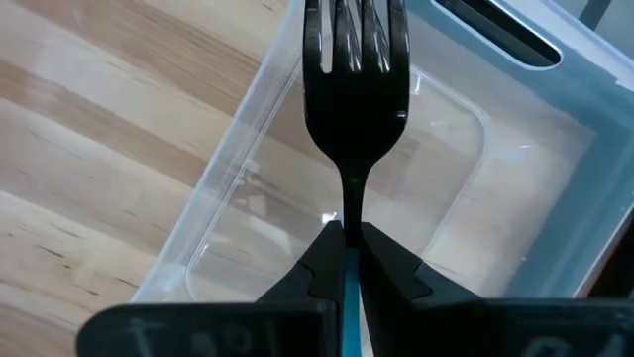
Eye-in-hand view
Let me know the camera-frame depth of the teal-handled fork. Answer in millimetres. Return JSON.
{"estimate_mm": 92}
